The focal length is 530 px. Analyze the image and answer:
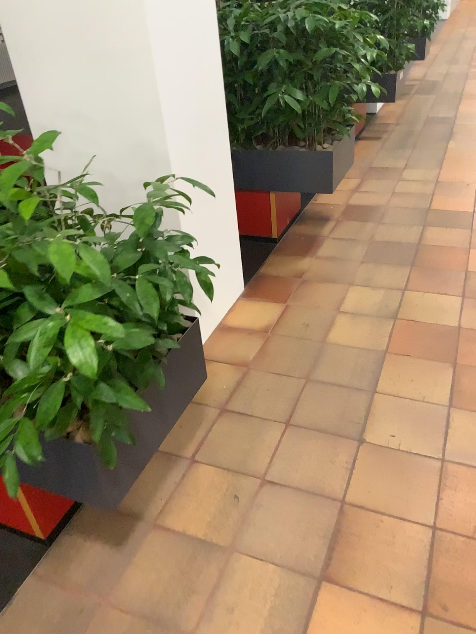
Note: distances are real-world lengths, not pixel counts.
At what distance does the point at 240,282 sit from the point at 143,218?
156 centimetres

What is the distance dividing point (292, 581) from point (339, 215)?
238cm

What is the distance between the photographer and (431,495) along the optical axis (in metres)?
1.53

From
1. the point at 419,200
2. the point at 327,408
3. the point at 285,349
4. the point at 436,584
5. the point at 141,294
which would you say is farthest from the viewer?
the point at 419,200

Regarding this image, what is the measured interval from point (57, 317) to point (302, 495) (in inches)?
38.7

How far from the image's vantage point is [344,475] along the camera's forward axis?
5.32 feet

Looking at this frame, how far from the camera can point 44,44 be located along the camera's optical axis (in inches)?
70.2

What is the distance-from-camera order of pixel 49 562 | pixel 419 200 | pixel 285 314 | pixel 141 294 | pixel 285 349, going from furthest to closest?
pixel 419 200 → pixel 285 314 → pixel 285 349 → pixel 49 562 → pixel 141 294

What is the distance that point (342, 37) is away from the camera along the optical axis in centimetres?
245

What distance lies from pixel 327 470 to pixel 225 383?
0.56m

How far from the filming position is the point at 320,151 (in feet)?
9.01

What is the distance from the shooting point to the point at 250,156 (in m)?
2.86

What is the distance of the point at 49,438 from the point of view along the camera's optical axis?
1.00m

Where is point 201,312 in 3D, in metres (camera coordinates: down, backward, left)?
(0.01, -2.26, 0.15)

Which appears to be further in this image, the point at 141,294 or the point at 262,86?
the point at 262,86

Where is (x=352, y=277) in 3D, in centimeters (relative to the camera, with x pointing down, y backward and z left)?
(-17, -265, -58)

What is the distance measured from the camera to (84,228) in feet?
3.48

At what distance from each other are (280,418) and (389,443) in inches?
14.9

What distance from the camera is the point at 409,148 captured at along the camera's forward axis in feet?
14.4

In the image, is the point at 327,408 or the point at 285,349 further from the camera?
the point at 285,349

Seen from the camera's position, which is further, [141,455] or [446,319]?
[446,319]

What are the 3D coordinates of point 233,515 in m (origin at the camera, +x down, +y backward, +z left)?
(0.60, -1.54, 0.01)

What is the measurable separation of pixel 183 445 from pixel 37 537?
52 centimetres
